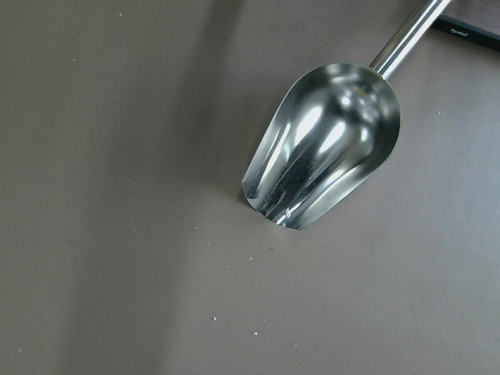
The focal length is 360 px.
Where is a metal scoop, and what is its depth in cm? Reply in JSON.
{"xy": [332, 132], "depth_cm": 30.3}
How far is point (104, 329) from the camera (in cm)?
32.0
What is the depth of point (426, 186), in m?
0.336
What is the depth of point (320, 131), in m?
0.303
